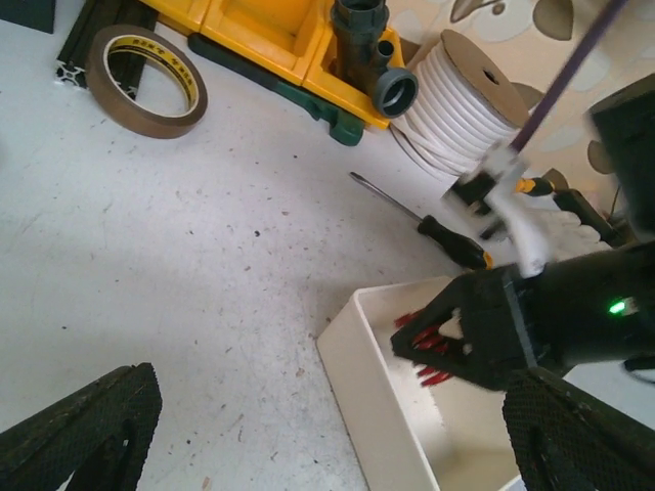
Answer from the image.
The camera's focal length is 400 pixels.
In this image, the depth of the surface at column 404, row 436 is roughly 232 millimetres.
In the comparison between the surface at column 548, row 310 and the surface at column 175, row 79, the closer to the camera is the surface at column 548, row 310.
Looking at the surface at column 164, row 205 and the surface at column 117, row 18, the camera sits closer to the surface at column 164, row 205.
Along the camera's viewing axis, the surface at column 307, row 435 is 273 millimetres out.
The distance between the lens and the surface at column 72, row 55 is 324 millimetres.
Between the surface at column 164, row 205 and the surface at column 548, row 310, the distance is 278 millimetres.
